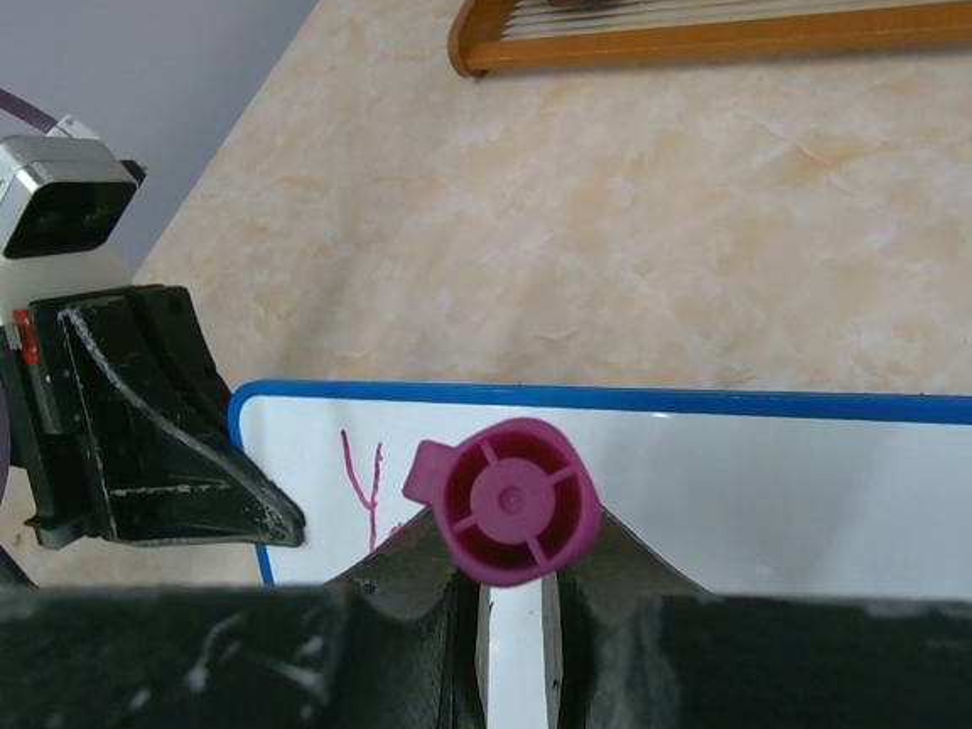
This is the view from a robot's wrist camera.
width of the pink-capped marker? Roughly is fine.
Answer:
0.02 metres
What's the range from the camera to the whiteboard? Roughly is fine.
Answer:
0.19 metres
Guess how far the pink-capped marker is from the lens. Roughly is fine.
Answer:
0.08 metres
